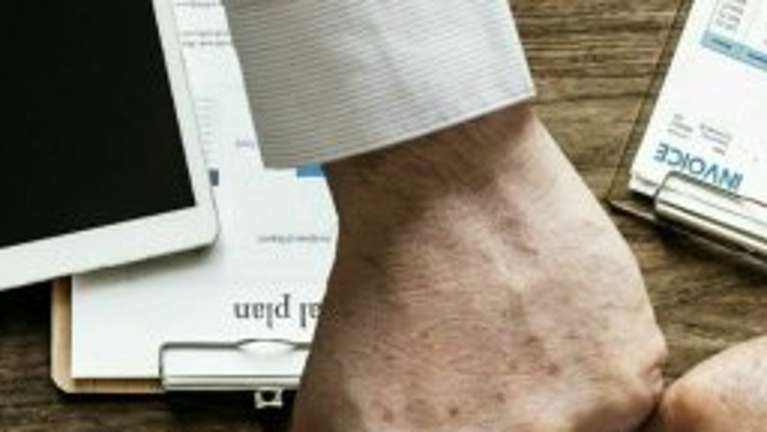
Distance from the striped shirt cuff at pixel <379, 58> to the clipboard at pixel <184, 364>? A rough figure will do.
Around 0.2 meters

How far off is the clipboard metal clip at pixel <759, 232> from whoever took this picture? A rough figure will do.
Around 1.7 meters

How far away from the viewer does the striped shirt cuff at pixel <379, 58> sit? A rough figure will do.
Around 1.5 meters

